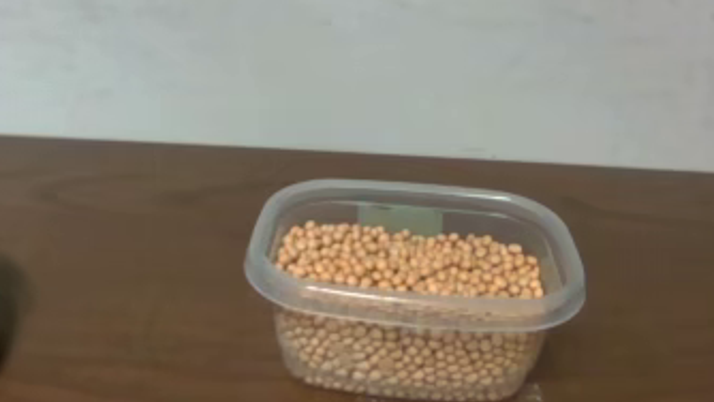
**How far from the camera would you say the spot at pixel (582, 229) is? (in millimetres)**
512 millimetres

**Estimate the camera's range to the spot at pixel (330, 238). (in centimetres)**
37.6 centimetres

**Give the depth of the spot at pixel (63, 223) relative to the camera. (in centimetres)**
48.1 centimetres

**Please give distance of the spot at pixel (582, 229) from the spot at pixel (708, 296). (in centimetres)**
9.9 centimetres

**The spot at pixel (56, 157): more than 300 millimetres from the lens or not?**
yes

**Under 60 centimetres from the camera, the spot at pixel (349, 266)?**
yes

